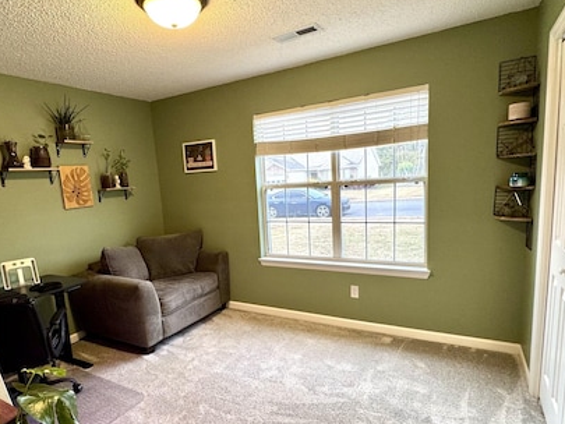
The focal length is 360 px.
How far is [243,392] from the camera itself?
239cm

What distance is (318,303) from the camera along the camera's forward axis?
141 inches

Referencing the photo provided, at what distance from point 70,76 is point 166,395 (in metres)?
2.79

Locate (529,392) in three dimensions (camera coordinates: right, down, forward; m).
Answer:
(1.50, 1.12, 2.31)

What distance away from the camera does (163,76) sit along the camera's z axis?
11.0 ft

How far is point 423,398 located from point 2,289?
313cm

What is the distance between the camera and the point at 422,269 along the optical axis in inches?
123

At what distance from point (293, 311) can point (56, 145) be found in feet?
9.23

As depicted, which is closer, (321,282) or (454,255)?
(454,255)

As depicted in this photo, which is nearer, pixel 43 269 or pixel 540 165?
pixel 540 165

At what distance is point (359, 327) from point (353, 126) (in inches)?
72.1

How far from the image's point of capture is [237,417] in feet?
6.98

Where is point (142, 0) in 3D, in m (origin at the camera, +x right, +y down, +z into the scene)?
(-0.76, -1.12, 1.95)

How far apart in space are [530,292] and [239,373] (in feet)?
6.83

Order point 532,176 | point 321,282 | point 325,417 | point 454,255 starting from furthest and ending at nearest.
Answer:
point 321,282, point 454,255, point 532,176, point 325,417

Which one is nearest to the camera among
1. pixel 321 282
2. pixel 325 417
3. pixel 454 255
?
pixel 325 417

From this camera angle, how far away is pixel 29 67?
9.26ft

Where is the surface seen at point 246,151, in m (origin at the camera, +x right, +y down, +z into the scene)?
(-0.40, -0.62, 3.81)

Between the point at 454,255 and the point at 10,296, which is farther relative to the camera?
the point at 454,255

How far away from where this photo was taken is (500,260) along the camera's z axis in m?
2.86

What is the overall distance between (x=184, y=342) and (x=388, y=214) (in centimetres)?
217

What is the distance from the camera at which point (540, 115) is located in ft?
7.94

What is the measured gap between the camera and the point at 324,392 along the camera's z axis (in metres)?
2.38
